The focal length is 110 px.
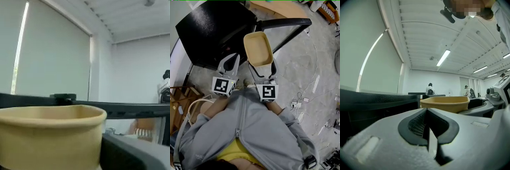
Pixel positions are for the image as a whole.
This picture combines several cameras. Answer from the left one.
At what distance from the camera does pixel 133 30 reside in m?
3.093

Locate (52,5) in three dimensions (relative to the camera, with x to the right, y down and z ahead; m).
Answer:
(-0.477, -1.421, 1.595)

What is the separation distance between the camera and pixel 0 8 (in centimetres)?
86.1

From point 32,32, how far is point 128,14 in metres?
2.322

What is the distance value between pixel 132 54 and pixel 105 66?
100.8 centimetres

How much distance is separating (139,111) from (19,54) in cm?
134.1

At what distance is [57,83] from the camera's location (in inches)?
68.56

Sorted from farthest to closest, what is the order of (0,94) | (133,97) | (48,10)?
1. (133,97)
2. (48,10)
3. (0,94)

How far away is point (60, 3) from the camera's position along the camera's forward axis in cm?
161.0

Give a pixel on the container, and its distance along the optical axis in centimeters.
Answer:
(47, 138), 5.6 centimeters

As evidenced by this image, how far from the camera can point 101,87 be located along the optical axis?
2703mm

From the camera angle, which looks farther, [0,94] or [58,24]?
[58,24]

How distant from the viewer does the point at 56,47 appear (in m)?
1.704

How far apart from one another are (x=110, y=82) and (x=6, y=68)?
2734 millimetres

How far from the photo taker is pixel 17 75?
1.126 metres

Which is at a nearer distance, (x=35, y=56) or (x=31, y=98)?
(x=31, y=98)

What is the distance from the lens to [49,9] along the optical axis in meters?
1.575

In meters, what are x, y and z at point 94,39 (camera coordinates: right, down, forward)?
(0.268, -1.147, 2.742)
